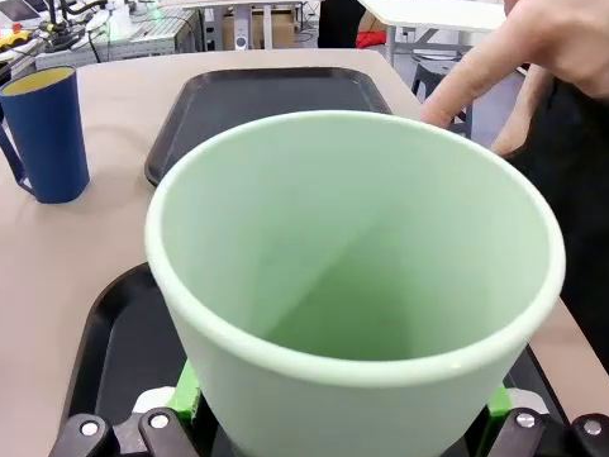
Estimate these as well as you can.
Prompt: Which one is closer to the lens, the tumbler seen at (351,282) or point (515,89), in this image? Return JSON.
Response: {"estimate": "tumbler seen at (351,282)"}

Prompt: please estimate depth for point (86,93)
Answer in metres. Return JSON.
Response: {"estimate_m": 0.656}

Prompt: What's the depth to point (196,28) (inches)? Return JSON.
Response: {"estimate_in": 79.2}

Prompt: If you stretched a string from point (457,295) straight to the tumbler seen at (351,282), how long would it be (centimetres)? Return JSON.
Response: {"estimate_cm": 3.5}

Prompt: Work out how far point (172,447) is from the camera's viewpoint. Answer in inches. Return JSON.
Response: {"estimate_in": 3.3}

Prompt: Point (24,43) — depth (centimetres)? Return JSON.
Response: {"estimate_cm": 158.4}

